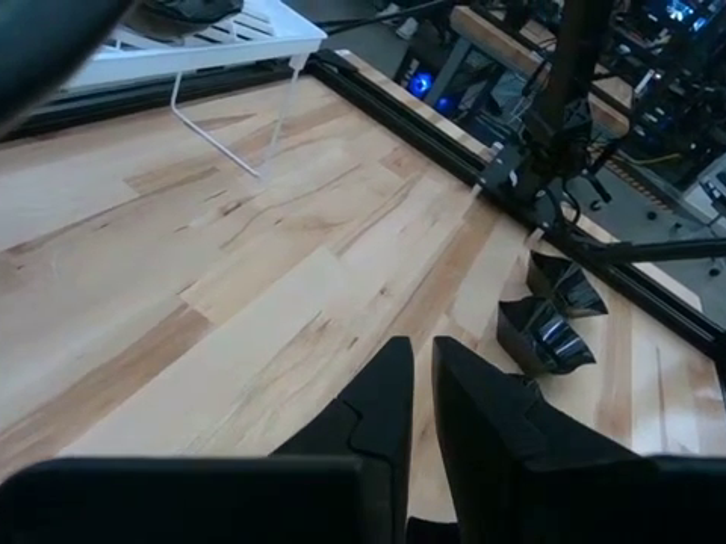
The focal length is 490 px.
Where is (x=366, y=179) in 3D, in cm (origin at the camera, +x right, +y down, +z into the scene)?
(0.5, -11.1, 58.8)

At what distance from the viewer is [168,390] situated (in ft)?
0.996

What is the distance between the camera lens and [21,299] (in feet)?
1.006

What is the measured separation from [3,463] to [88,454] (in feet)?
0.118

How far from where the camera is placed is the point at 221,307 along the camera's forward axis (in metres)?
0.365

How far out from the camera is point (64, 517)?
0.121ft

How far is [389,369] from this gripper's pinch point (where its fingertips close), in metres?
0.025

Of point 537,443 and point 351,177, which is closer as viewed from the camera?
point 537,443

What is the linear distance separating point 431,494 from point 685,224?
3764 millimetres

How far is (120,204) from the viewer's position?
39.5 centimetres

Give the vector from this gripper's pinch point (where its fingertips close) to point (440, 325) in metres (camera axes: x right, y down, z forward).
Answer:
(0.059, 0.030, 0.346)

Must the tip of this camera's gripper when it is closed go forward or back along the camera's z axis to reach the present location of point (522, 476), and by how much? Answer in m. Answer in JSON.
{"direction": "back", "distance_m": 0.053}

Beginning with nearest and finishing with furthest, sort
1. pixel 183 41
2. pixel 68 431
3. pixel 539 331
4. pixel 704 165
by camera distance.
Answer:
pixel 68 431
pixel 183 41
pixel 539 331
pixel 704 165

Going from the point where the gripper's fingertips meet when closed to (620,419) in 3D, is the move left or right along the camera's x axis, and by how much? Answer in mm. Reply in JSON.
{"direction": "right", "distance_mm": 241}

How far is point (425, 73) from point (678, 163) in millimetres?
2046

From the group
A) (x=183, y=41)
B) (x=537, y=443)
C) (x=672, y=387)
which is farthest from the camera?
(x=672, y=387)

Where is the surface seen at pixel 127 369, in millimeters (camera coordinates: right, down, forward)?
(-144, 60, 303)

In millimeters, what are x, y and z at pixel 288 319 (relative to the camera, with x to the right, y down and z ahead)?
(-58, 37, 384)

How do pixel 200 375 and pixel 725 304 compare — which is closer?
pixel 200 375

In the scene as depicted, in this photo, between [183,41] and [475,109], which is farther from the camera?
[475,109]

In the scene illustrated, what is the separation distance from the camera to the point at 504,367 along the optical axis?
0.451 metres

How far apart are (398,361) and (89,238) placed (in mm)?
341

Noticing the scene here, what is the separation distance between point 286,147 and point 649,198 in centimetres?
364.0

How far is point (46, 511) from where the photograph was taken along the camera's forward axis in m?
0.037

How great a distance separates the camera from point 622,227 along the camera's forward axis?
303.8 centimetres

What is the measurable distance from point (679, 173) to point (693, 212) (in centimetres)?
29.2

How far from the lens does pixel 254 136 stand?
0.550 meters
